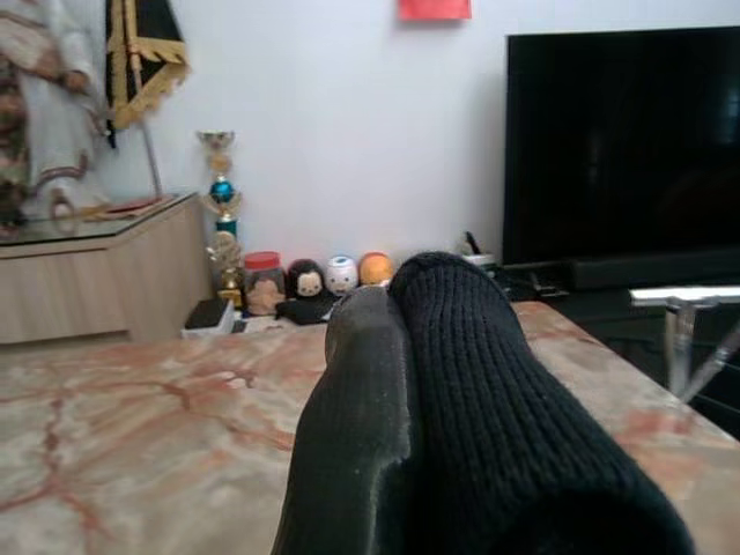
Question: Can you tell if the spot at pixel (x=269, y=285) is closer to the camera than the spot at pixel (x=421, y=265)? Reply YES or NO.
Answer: NO.

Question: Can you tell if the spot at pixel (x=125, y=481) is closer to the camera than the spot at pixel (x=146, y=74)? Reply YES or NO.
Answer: YES.

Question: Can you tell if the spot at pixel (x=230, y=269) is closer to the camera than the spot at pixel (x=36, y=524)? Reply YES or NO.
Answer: NO.

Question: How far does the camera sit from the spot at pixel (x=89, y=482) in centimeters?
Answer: Estimated at 44.6 centimeters.

